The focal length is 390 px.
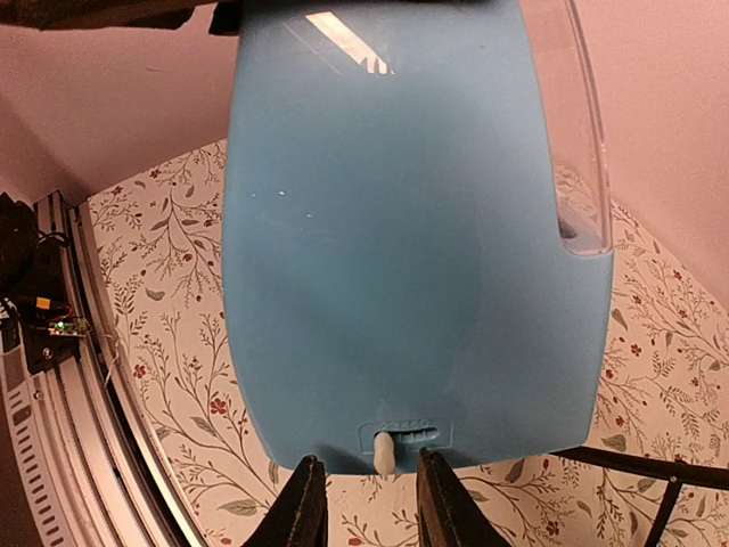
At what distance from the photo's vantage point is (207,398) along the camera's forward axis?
32.3 centimetres

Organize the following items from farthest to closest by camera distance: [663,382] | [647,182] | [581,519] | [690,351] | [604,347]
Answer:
1. [647,182]
2. [690,351]
3. [663,382]
4. [581,519]
5. [604,347]

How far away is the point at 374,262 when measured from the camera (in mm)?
75

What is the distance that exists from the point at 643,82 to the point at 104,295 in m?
0.774

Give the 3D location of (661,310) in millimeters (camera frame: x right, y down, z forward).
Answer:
(400, 54, 420)

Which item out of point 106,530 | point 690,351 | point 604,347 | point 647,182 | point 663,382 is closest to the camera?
point 604,347

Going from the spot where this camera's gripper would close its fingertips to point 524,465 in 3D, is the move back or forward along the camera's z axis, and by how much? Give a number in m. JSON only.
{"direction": "forward", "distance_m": 0.209}

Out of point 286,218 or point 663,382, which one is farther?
point 663,382

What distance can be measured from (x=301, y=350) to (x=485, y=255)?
4.4cm

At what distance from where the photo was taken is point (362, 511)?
0.904 ft

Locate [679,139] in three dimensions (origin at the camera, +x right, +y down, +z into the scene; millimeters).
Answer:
(458, -192, 416)

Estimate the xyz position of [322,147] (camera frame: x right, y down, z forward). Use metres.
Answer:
(-0.008, -0.022, 0.067)

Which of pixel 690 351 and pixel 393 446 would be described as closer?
pixel 393 446

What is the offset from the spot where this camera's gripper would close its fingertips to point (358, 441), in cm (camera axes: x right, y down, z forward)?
(-0.3, -0.8, 0.0)

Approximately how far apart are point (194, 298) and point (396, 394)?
1.165ft

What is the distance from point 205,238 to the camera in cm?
43.8

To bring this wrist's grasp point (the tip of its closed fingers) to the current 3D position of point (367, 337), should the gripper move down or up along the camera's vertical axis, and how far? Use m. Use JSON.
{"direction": "up", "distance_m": 0.038}

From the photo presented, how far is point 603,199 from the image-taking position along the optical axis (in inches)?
2.78

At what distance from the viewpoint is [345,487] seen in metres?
0.287

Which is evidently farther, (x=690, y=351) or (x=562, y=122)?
(x=690, y=351)

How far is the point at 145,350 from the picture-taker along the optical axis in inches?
13.55

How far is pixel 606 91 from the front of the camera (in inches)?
18.91

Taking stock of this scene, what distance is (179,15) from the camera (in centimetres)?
6.3

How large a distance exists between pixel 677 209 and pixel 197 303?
682 millimetres

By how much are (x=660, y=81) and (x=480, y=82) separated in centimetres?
57.6

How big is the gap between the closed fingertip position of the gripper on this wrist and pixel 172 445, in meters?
0.282

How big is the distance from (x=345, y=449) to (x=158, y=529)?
28.1 cm
